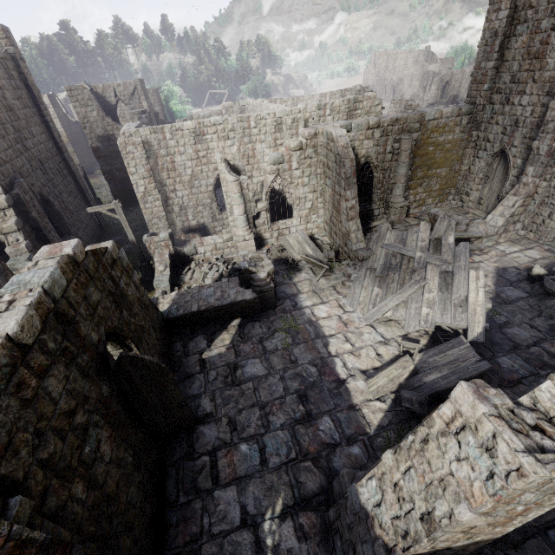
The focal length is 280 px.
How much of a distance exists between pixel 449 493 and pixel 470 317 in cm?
736

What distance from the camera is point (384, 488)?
5.19m

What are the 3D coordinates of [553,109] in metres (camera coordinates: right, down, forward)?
(12.54, -7.62, 12.60)

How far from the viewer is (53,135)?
19219mm

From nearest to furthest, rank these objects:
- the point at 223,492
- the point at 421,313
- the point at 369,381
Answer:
the point at 223,492 < the point at 369,381 < the point at 421,313

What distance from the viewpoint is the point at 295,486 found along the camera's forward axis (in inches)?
277

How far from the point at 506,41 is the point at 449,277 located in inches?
523

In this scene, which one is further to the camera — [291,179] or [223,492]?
[291,179]

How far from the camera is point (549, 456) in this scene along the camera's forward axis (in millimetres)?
3631

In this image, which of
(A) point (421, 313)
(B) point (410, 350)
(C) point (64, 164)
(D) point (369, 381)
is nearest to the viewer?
(D) point (369, 381)

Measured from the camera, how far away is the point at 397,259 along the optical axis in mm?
12812

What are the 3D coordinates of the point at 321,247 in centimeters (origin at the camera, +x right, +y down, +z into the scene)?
(259, -177, 1641)

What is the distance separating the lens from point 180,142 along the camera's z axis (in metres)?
16.3

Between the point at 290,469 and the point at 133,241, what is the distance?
13.1 m

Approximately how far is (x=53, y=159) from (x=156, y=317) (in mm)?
16042

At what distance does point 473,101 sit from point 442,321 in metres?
14.4

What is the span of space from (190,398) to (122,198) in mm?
27115

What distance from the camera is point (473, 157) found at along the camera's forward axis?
17375 mm

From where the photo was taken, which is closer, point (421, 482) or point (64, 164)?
point (421, 482)

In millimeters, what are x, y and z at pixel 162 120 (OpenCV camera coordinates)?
(-16795, -23007, 40562)

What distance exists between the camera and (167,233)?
15023mm

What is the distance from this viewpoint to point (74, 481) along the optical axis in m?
4.36

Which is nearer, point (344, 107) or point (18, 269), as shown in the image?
point (18, 269)
